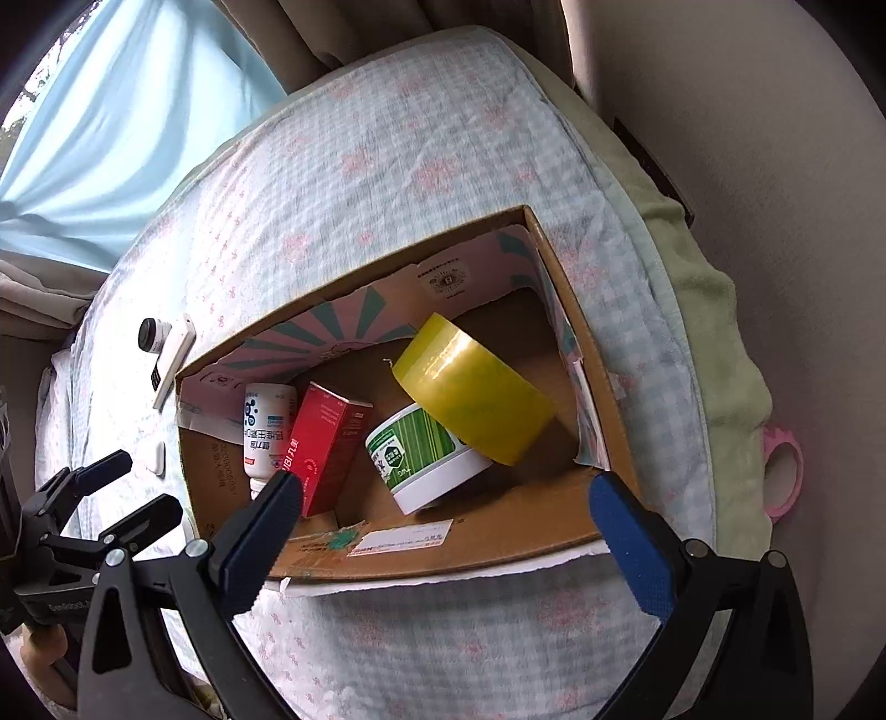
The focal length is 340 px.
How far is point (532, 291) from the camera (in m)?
0.242
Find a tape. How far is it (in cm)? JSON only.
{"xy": [477, 405], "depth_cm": 15.9}
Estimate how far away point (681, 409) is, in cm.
20.0
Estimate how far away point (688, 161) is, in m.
0.311
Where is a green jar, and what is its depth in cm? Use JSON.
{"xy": [427, 454], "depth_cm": 19.2}
